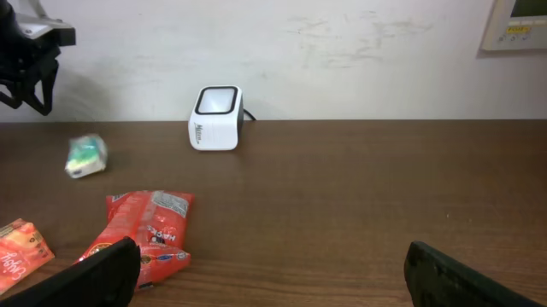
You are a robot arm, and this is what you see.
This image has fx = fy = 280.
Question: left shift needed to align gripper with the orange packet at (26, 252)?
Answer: Yes

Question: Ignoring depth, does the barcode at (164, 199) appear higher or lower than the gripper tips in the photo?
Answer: Higher

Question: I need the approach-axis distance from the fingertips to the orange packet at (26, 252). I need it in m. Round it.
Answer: 0.14 meters

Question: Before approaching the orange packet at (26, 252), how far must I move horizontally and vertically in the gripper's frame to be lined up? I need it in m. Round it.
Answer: Left by 0.25 meters / down by 0.14 meters

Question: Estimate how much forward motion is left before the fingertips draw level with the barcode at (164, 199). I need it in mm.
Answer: 208 millimeters

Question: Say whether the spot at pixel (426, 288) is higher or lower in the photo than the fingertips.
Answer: Lower

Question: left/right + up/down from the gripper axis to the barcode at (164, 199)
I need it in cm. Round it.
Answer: Left by 13 centimeters / down by 12 centimeters

